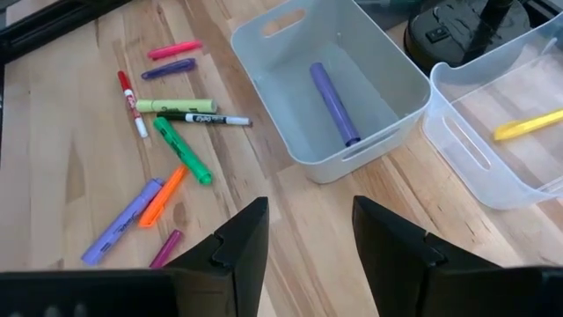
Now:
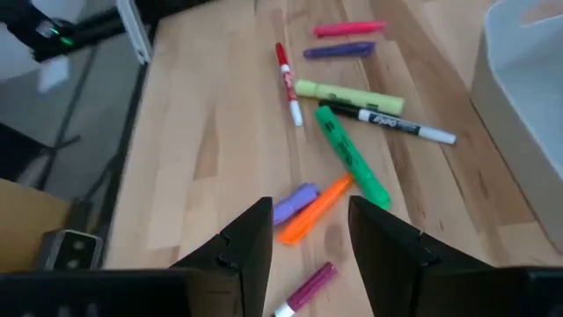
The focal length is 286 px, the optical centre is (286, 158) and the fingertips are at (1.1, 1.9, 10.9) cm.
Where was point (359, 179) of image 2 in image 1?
[188, 165]
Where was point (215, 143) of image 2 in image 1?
[80, 167]
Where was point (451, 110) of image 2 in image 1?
[248, 100]
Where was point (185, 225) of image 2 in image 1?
[64, 241]
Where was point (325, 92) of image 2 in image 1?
[159, 106]
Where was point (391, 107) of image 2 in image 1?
[205, 108]
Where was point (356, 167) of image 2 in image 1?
[184, 157]
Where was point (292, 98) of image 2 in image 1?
[136, 116]
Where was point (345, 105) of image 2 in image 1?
[175, 112]
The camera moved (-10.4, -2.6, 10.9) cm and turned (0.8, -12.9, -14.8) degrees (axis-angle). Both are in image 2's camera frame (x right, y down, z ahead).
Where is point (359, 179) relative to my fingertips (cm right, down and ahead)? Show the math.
In image 1: (188, 165)
Lens distortion: small
Corrected for the turn = (188, 165) rotated by (-0.8, 12.9, 14.8) degrees = (256, 153)
Shift in x = 256 - 359 = -103 px
Pixels from centre = 256 - 286 = -30 px
Depth = (focal length * move right - pixels from centre * move ahead) / shift = (286 * (-10.4) - (-30) * 10.9) / (-103) = (-2974.4 - (-327)) / (-103) = -2647.4 / (-103) = 25.7 cm
Right of the camera = (x - centre x) * depth / focal length = (359 - 286) * 25.7 / 286 = 6.6 cm
Down from the camera = (y - centre y) * depth / focal length = (179 - 158) * 25.7 / 286 = 1.9 cm
Offset = (right, down, depth) - fingertips = (6.6, 1.9, 25.7) - (1.1, 1.9, 10.9) = (5.5, 0.0, 14.8) cm
Between the fingers? no
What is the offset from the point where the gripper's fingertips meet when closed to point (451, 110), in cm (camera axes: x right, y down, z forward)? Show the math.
In image 1: (248, 100)
Lens distortion: small
Corrected for the turn = (248, 100) rotated by (-0.8, 12.9, 14.8) degrees = (328, 105)
Shift in x = 328 - 451 = -123 px
Pixels from centre = 328 - 286 = 42 px
Depth = (focal length * move right - pixels from centre * move ahead) / shift = (286 * (-10.4) - 42 * 10.9) / (-123) = (-2974.4 - 457.8) / (-123) = -3432.2 / (-123) = 27.9 cm
Right of the camera ≈ 16.3 cm
Down from the camera ≈ -4.8 cm
Offset = (right, down, depth) - fingertips = (16.3, -4.8, 27.9) - (1.1, 1.9, 10.9) = (15.2, -6.7, 17.0) cm
Between the fingers? no
